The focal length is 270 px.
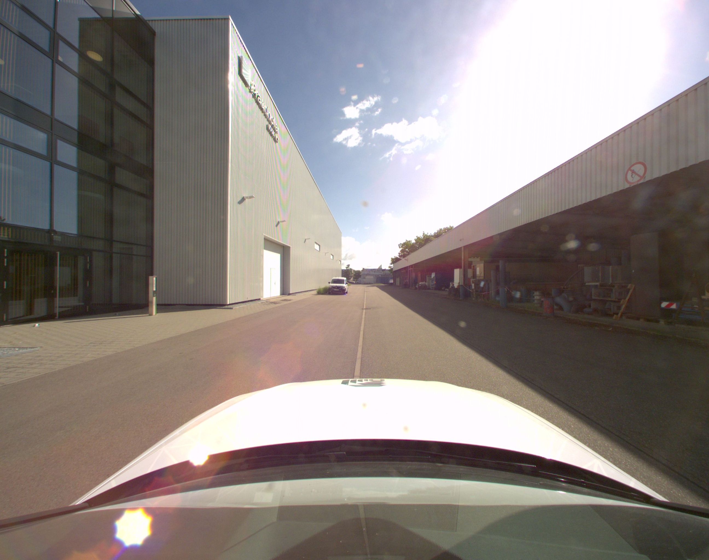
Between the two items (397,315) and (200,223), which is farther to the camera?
(200,223)

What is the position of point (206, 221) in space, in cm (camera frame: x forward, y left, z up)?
(1330, 766, 283)

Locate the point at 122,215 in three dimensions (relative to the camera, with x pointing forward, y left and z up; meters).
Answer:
(13.44, 12.01, 3.12)

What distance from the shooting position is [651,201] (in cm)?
1278

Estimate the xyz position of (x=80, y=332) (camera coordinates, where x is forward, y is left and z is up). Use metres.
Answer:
(7.04, 7.41, -1.43)

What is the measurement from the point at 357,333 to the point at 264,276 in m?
14.0

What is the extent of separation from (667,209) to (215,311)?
2304 cm

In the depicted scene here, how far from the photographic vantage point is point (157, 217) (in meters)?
13.4

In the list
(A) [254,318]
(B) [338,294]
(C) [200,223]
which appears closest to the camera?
(A) [254,318]

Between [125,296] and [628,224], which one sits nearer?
[125,296]

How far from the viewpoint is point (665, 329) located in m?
6.87

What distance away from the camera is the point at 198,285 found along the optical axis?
13.3 m

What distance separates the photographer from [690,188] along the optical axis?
10816 mm

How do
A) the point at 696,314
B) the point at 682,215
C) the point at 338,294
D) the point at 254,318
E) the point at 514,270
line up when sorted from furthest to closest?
the point at 338,294 → the point at 514,270 → the point at 682,215 → the point at 254,318 → the point at 696,314

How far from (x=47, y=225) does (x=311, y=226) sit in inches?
1000

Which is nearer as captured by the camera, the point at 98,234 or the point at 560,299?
the point at 560,299

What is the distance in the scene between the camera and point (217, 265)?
13296 mm

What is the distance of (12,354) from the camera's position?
190 inches

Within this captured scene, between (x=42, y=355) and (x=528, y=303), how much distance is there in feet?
57.4

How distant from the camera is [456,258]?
4273cm

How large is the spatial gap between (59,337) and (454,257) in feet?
142

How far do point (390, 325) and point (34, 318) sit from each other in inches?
503

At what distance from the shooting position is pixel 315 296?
2399 centimetres
